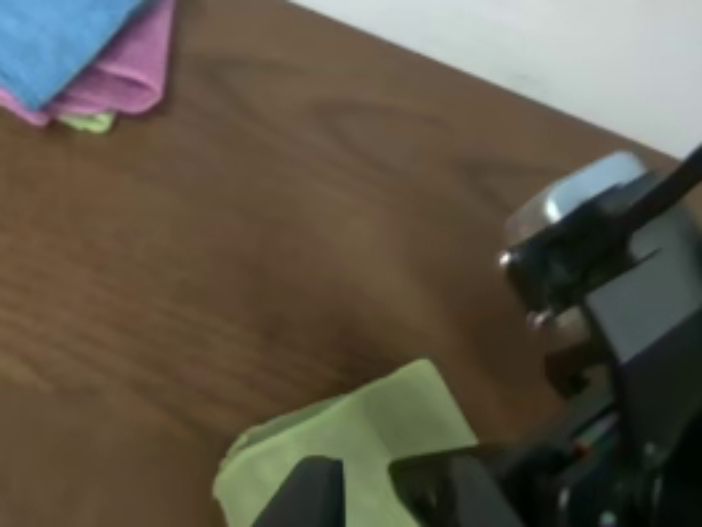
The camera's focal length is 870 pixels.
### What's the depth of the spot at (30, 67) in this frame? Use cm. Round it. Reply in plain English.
Looks like 46 cm.

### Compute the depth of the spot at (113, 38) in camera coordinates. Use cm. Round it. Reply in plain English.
Approximately 51 cm.

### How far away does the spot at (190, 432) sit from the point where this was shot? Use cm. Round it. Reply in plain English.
That's 45 cm.

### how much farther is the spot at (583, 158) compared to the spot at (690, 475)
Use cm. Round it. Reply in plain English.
The spot at (583, 158) is farther by 44 cm.

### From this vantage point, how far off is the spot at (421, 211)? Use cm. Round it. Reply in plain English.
Its depth is about 58 cm.

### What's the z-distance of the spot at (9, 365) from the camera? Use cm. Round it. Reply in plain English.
Around 44 cm.

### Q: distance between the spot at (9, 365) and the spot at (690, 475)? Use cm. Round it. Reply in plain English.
Estimated: 33 cm.

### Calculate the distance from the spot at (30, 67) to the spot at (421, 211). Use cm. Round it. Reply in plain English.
I'd say 26 cm.

